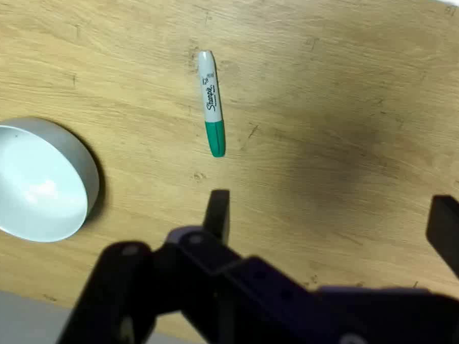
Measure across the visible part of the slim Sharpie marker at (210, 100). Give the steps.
Real span ≈ 13.7 cm
Endpoints: (204, 51), (218, 156)
Apparent span = √((218 − 204)² + (156 − 51)²) = 106 px
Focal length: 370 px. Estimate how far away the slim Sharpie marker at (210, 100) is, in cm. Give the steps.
Depth = focal length × real span / apparent span = 370 × 13.7 / 106 = 47.8 cm
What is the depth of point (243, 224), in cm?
56.6
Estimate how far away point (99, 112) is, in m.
0.503
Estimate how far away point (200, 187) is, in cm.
54.3
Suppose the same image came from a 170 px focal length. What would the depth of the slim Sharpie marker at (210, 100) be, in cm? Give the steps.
Depth = focal length × real span / apparent span = 170 × 13.7 / 106 = 22.0 cm
